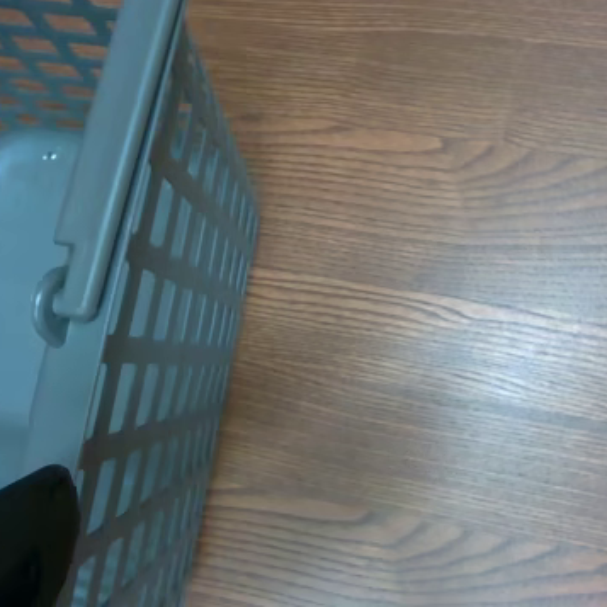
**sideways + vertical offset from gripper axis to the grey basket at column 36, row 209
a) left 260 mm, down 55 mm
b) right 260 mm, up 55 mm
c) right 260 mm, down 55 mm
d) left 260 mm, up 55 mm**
a

